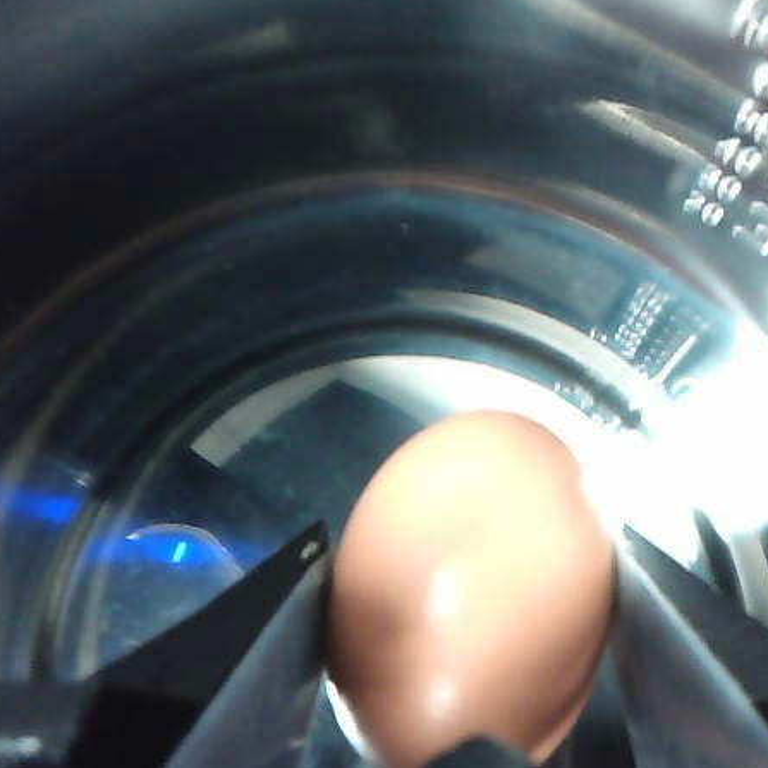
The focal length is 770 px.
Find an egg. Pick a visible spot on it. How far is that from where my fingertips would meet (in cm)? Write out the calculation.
Where the fingertips would meet: at (468, 540), depth ≈ 13.4 cm
Egg: at (473, 590), depth ≈ 10.0 cm
Forward = object depth − fingertip depth = 10.0 − 13.4 = -3.4 cm
Right of the fingertips ≈ 0.1 cm
Down from the fingertips ≈ 0.0 cm
Total distance = √(forward² + right² + down²) = √((-3.4)² + 0.1² + 0.0²) = 3.4 cm
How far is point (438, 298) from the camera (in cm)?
18.5
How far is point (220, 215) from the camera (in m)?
0.159
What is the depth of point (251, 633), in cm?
9.2
